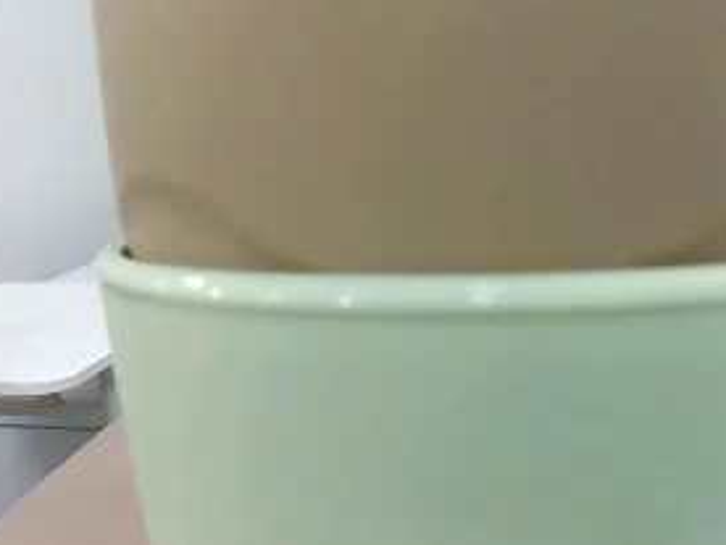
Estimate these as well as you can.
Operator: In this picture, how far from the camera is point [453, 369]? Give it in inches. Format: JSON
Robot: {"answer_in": 2.4}
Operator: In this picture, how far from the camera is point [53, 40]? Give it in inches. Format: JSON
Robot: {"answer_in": 100.2}
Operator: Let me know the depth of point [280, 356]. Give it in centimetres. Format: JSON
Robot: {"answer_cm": 6.5}
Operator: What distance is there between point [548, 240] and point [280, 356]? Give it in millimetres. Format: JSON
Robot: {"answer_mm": 20}
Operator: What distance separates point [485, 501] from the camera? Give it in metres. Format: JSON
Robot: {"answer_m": 0.064}
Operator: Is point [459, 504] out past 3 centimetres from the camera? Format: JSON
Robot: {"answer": true}
